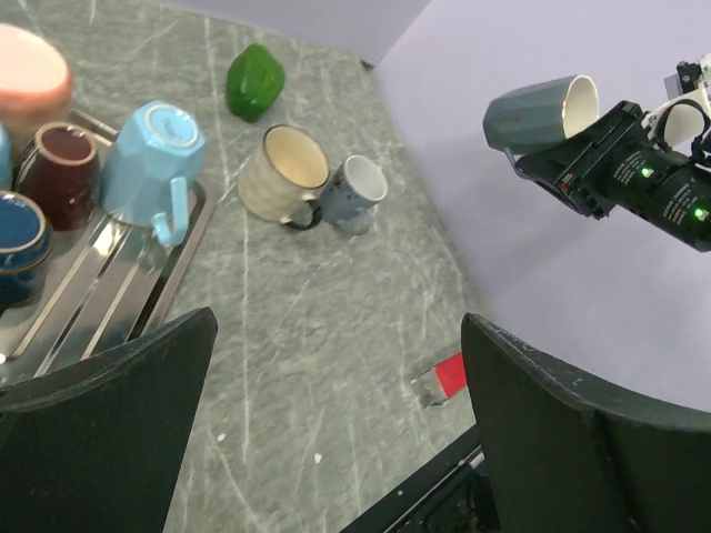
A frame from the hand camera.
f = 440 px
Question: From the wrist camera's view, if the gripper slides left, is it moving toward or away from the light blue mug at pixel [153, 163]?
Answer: Toward

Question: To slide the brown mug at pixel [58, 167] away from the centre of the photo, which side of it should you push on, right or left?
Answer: Right

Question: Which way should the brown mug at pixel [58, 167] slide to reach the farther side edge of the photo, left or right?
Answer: Right

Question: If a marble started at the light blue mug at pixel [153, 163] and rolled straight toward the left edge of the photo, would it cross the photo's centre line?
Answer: No

